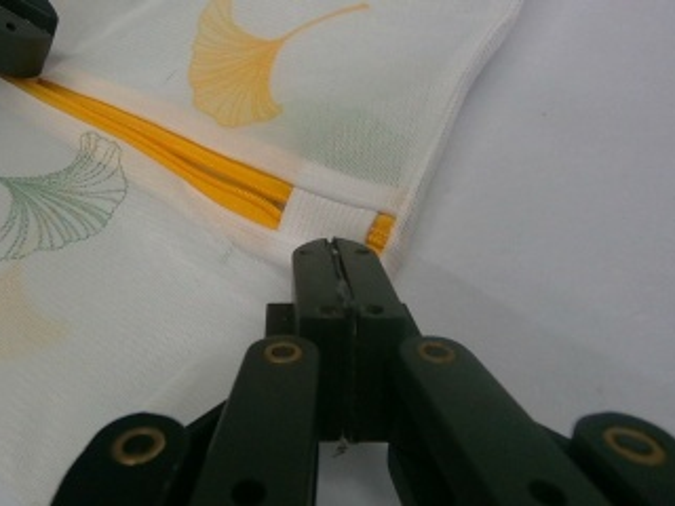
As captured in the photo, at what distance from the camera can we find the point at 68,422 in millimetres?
104

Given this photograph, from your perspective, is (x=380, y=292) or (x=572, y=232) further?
(x=572, y=232)

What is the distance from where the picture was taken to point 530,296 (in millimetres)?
106

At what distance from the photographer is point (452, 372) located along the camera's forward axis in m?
0.066

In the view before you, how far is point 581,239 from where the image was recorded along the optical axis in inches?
4.32

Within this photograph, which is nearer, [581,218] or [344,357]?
[344,357]

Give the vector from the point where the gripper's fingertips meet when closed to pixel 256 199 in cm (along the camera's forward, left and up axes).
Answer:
(1.0, 2.0, 2.1)

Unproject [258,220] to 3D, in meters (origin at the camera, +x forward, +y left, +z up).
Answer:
(0.120, 0.021, 0.009)

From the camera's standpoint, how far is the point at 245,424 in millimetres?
54

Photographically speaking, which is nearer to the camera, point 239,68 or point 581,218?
point 581,218

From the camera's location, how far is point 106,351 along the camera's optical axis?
109 mm

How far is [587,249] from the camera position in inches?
4.27

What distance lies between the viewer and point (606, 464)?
0.055m

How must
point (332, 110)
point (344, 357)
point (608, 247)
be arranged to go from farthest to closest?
point (332, 110)
point (608, 247)
point (344, 357)

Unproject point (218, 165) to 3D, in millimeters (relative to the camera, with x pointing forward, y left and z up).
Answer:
(129, 34, 25)

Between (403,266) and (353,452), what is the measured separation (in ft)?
0.144

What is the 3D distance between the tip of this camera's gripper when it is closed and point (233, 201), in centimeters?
3.5

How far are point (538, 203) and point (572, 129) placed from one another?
0.078ft

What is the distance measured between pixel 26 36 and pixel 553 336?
0.570 ft

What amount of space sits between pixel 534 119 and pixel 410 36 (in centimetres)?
4.5

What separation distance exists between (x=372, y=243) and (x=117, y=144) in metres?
0.086

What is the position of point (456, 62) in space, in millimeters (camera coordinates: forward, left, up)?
(134, -33, 54)

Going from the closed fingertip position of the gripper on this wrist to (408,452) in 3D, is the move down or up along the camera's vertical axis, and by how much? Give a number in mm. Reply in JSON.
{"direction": "down", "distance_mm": 23}

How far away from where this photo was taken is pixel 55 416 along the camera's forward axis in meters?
0.105

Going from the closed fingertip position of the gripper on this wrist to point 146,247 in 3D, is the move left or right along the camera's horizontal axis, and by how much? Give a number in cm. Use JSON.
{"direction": "left", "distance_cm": 4.9}

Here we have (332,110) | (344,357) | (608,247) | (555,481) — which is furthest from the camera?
(332,110)

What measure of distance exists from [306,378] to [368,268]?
0.029 metres
